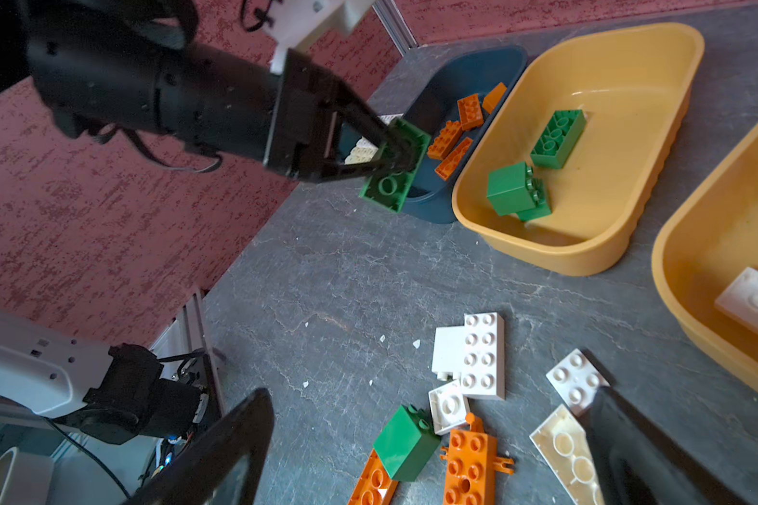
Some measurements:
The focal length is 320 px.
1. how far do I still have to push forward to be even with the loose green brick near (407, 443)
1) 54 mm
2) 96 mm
2
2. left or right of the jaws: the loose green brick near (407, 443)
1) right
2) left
2
